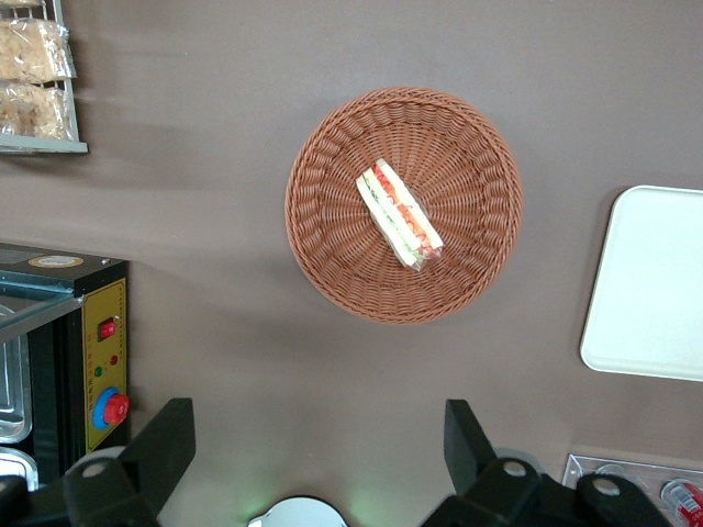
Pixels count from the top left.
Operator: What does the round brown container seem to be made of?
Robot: It seems to be made of woven wicker or a similar material.
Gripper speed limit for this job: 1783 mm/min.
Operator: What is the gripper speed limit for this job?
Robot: 1783 mm/min
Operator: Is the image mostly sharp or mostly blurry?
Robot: Mostly sharp
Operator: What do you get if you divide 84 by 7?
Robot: 84 divided by 7 is 12.
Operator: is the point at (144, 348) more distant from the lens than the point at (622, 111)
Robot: yes
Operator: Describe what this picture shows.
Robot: A grey surface seen from above holds a wrapped sandwich in a round woven basket, with a white tray, a black and yellow machine, a rack of wrapped food and dark gripper fingers around the edges.
